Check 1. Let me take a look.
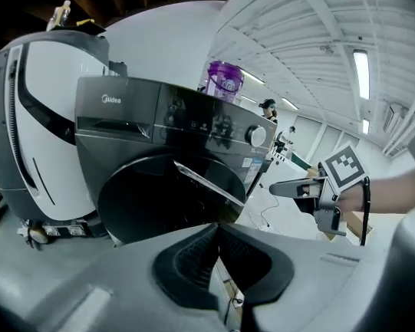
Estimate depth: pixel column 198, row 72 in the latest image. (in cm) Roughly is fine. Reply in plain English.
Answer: Pixel column 198, row 72 in the latest image has a depth from the camera of 172 cm.
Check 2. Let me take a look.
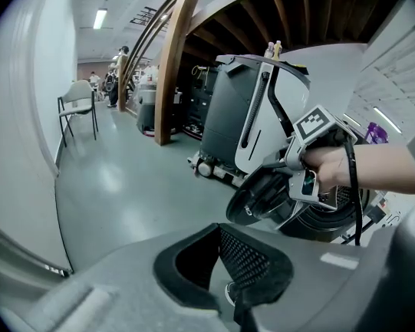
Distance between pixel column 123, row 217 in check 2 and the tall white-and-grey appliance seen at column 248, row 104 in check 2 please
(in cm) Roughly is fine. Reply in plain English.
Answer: Pixel column 123, row 217 in check 2 and the tall white-and-grey appliance seen at column 248, row 104 in check 2 are 115 cm apart.
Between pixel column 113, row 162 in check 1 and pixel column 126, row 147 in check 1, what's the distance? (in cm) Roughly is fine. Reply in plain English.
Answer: The real-world distance between pixel column 113, row 162 in check 1 and pixel column 126, row 147 in check 1 is approximately 5 cm.
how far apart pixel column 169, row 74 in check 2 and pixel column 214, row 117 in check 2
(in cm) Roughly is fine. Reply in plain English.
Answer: Taking depth into account, pixel column 169, row 74 in check 2 and pixel column 214, row 117 in check 2 are 73 cm apart.
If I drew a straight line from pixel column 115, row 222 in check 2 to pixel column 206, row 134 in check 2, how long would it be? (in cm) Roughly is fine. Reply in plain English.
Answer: The vector from pixel column 115, row 222 in check 2 to pixel column 206, row 134 in check 2 has a length of 95 cm.
